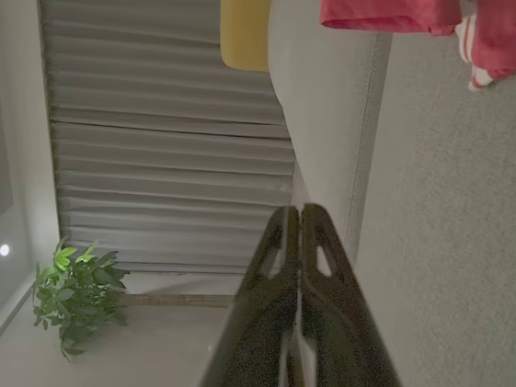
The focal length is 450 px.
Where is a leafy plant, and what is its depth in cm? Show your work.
Pixel: (76, 283)
Opposite edges: (77, 355), (80, 255)
Size in the image = √((80 − 77)² + (355 − 255)²) = 100 px
Real size ≈ 71.3 cm
Depth = focal length × real size ÷ size in the image = 450 × 71.3 ÷ 100 = 320.9 cm
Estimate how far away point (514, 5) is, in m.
0.172
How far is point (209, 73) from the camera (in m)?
3.621
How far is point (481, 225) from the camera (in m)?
0.205
